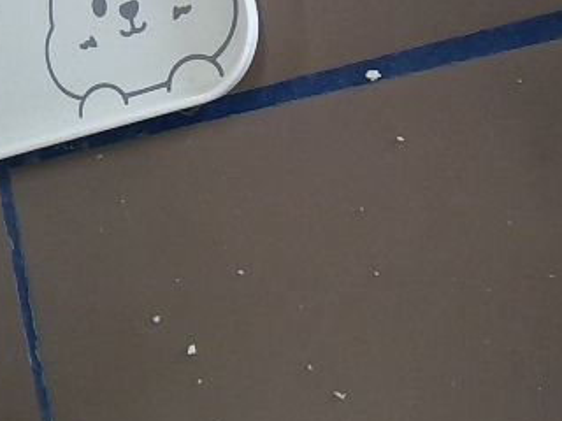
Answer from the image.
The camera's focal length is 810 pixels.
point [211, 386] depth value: 39 cm
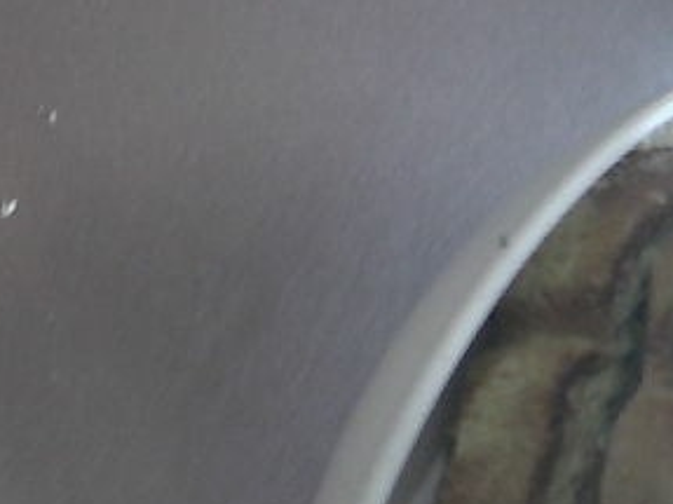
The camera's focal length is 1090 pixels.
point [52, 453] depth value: 21 cm
